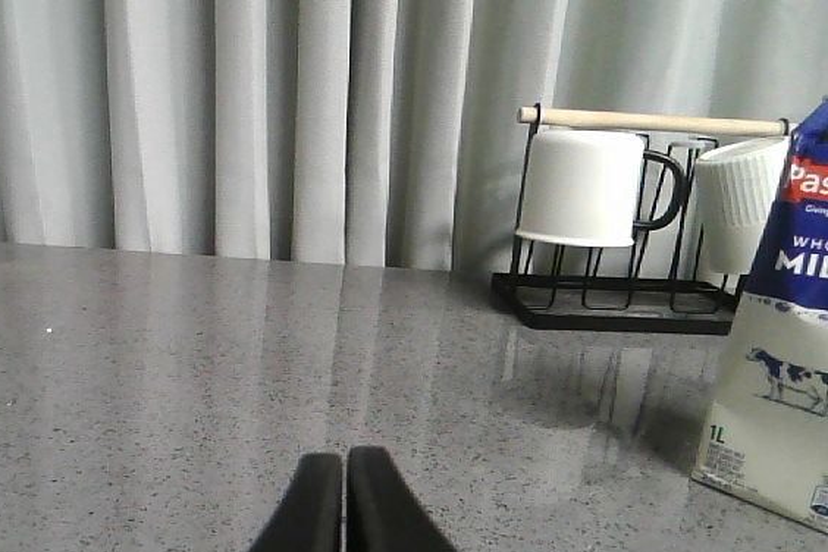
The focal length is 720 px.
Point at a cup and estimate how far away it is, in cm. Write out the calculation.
Pixel: (585, 172)
Edge pixels: (525, 183), (683, 195)
Size in pixels = √((683 - 525)² + (195 - 183)²) = 158 px
True size ≈ 13.0 cm
Distance from the camera = focal length · true size / size in pixels = 720 · 13.0 / 158 = 59.2 cm
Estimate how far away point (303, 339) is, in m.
0.548
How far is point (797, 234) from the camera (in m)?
0.329
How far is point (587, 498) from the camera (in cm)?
36.3
